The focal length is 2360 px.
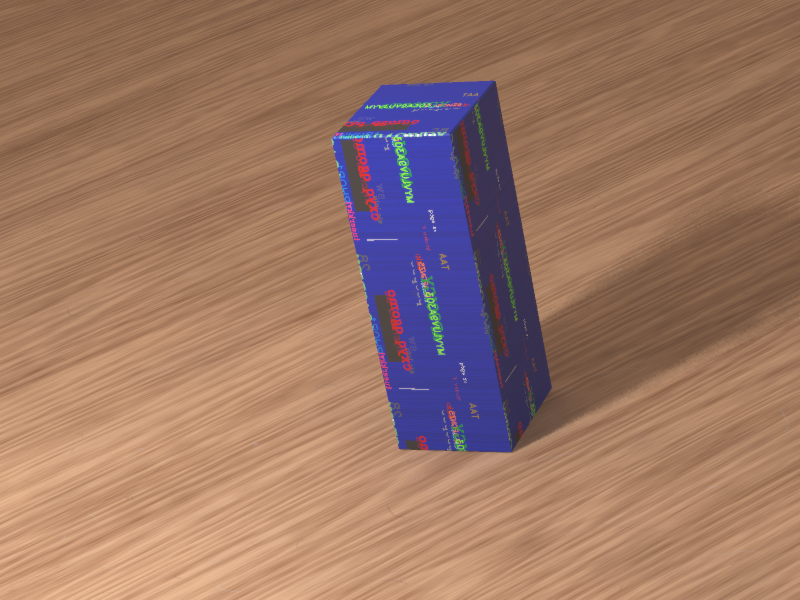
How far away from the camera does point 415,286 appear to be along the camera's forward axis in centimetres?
127.1

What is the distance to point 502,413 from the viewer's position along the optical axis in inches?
50.77

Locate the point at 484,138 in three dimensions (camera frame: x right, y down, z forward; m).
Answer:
(0.045, -0.087, 1.262)

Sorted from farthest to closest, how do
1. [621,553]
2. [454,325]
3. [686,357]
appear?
[686,357] → [454,325] → [621,553]

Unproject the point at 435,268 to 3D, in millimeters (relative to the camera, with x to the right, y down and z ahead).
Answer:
(19, -17, 1261)

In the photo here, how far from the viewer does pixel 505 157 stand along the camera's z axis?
1.29m

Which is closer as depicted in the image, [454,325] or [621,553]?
[621,553]

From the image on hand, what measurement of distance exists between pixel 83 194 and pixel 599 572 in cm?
72.1

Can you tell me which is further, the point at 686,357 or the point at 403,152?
the point at 686,357

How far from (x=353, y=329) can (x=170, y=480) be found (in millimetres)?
187

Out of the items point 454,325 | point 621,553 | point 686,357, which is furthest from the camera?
point 686,357

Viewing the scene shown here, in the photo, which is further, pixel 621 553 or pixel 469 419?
pixel 469 419

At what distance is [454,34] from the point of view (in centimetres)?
194.2

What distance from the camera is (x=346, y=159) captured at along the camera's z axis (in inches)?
49.17

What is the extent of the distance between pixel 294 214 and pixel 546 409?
0.38 metres

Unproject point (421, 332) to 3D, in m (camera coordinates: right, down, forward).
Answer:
(0.012, 0.018, 1.284)

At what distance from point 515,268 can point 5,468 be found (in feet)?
1.10

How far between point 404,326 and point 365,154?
0.338 ft

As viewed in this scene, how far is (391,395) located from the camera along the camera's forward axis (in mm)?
1311

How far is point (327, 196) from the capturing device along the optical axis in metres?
1.68

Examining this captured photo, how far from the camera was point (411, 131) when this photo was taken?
4.041ft

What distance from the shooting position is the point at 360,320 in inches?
58.59

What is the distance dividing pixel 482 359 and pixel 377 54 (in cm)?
69.9
